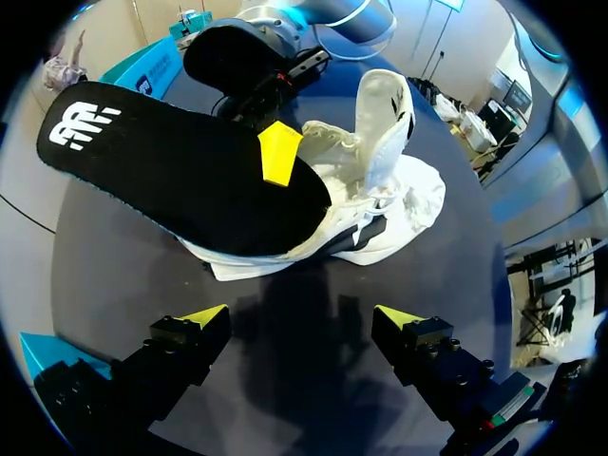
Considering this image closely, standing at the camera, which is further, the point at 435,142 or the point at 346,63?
the point at 346,63

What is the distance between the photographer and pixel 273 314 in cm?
19.1

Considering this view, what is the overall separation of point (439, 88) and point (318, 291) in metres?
2.75

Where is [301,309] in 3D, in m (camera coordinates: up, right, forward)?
(-0.078, -0.001, 0.194)

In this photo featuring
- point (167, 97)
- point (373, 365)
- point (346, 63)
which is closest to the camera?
point (373, 365)

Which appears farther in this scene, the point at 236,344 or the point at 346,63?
the point at 346,63

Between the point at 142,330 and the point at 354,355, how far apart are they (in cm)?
25.9

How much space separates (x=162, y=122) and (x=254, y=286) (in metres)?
0.17

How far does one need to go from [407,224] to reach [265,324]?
0.569 feet

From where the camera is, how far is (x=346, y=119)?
11.33 inches

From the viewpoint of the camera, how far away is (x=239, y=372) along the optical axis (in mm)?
168

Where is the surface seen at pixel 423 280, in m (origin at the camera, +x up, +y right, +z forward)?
(-0.058, 0.146, 0.207)

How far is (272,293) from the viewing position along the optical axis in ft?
0.65

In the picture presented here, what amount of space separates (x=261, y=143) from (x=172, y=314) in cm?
20.6

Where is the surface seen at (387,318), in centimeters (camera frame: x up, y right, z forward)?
(-4.2, 4.1, 8.6)

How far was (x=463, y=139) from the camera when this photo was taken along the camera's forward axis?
1.45m

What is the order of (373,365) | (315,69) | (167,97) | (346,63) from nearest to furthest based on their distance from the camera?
(315,69) < (373,365) < (167,97) < (346,63)

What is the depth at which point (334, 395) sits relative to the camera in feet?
0.53

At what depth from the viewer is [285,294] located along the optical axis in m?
0.20

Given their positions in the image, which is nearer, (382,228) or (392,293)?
(382,228)

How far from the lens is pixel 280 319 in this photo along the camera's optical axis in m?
0.19

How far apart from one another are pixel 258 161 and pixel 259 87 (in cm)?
7.6

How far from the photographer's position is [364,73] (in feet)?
1.18
